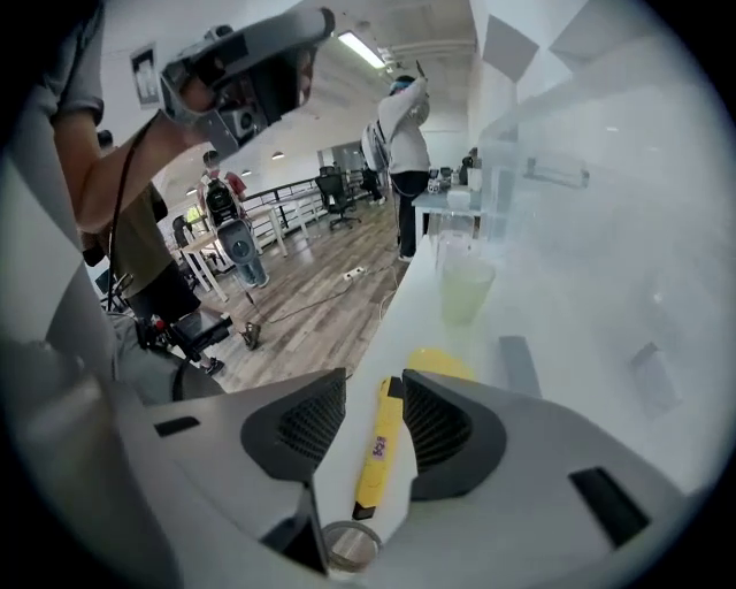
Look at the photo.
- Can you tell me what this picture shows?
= A fisheye view from a gripper shows its two jaws around a yellow tool on a white table, with several people standing in a bright room with a wood-look floor behind.
- How far is the person at (397,151) located from pixel (488,289) in metres? No need to be exact.
= 1.34
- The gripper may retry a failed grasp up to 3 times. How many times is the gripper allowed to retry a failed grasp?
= Up to 3 times
- What is the Euclidean distance between the grey strip at (518,367) and pixel (399,333) in metres? No need to be exact.
= 0.20
- checking depth order, the person at (397,151) or the grey strip at (518,367) nearer the camera?
= grey strip
- What is the distance between the camera and pixel (338,261) in metres? No need to be exact.
= 2.10
